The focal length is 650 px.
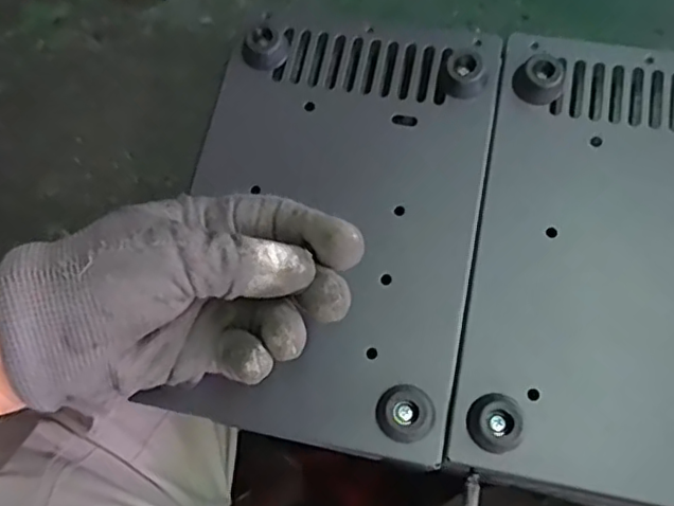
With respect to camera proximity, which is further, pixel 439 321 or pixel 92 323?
pixel 439 321

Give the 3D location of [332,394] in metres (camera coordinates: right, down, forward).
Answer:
(-0.002, 0.066, 0.303)

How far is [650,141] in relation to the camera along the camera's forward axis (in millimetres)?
333

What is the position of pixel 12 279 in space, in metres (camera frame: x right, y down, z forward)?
(-0.117, 0.010, 0.232)

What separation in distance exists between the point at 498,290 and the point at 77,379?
191 mm

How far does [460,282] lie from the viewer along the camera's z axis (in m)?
0.312

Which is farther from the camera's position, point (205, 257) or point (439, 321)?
point (439, 321)

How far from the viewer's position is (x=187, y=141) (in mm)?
361

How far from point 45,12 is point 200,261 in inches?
10.39

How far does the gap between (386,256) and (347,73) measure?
0.349 ft

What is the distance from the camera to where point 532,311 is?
309mm

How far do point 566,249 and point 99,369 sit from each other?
22.0 cm

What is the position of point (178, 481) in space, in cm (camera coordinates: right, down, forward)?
(-11.7, 16.8, 47.5)

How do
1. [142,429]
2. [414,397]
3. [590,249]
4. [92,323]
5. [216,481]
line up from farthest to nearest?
[216,481] > [142,429] > [590,249] > [414,397] > [92,323]

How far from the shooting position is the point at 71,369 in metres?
0.243

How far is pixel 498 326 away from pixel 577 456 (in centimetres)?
6.6

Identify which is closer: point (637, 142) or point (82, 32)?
point (637, 142)

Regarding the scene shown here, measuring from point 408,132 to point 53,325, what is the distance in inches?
7.87

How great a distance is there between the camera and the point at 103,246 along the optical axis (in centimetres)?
23.6

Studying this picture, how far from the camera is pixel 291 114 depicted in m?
0.350

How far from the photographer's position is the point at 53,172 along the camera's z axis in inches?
14.48

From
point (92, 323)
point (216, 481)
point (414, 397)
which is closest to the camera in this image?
point (92, 323)

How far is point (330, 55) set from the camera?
1.178 ft
